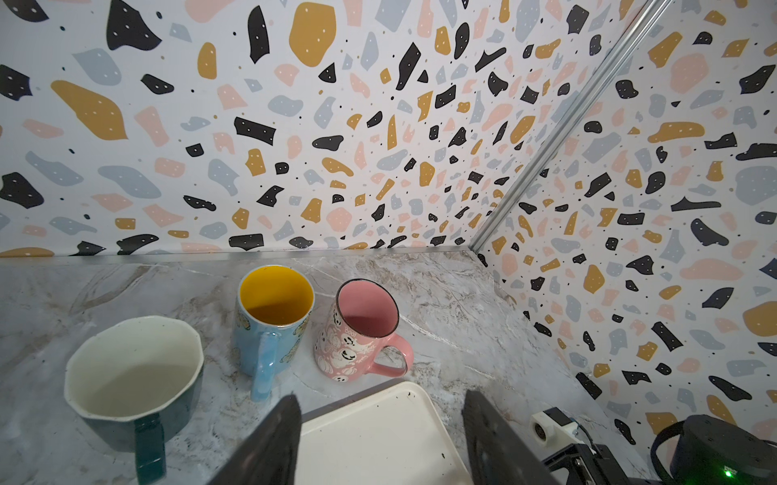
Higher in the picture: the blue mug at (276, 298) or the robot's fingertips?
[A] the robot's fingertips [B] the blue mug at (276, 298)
B
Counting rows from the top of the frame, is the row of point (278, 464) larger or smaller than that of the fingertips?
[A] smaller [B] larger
B
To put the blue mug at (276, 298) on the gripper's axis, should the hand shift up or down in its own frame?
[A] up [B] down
B
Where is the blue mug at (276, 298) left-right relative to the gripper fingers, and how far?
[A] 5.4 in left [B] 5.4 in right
A
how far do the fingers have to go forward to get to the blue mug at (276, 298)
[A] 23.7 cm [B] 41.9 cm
A
